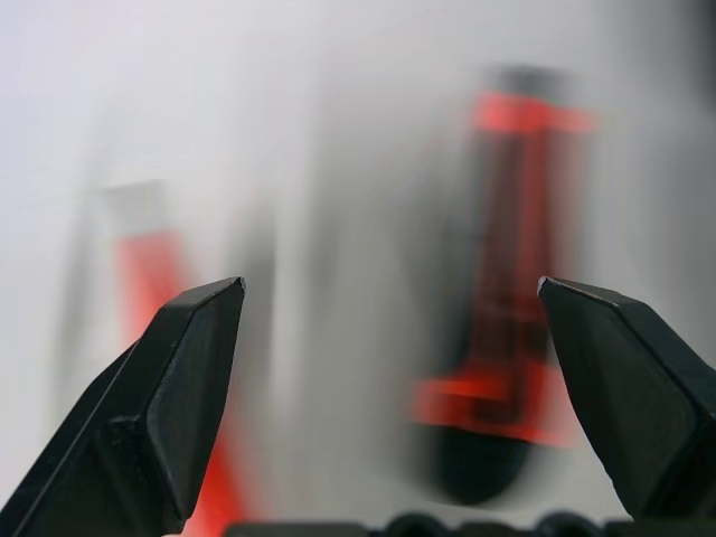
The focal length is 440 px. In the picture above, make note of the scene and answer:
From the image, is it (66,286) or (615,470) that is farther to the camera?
(66,286)

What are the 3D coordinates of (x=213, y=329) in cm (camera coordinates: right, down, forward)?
(-2.7, 1.1, 8.3)

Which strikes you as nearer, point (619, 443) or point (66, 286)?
point (619, 443)

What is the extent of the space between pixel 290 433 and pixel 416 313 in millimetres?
50

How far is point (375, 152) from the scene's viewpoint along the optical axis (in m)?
0.149

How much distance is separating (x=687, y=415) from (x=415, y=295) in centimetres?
8.1

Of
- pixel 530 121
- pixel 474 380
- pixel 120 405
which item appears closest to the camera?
pixel 120 405

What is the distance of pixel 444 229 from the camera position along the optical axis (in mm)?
141

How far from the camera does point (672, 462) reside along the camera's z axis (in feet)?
0.209

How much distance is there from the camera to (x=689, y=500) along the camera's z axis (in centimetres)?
6.3

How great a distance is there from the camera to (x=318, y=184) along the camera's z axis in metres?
0.145

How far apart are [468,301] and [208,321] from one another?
0.081 m

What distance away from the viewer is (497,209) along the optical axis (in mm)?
140

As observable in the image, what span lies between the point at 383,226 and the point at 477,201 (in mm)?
31

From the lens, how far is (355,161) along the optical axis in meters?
0.148

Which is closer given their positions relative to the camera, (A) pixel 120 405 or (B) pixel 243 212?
(A) pixel 120 405

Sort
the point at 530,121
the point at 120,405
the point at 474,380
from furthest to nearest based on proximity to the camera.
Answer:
the point at 530,121 > the point at 474,380 > the point at 120,405

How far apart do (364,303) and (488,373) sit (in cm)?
4.1

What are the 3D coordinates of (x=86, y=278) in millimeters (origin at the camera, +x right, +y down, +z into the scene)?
(-81, 2, 131)

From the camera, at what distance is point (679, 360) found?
67 millimetres

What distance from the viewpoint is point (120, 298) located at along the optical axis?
13.1 cm

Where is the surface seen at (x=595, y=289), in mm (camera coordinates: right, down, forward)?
(48, 3, 89)
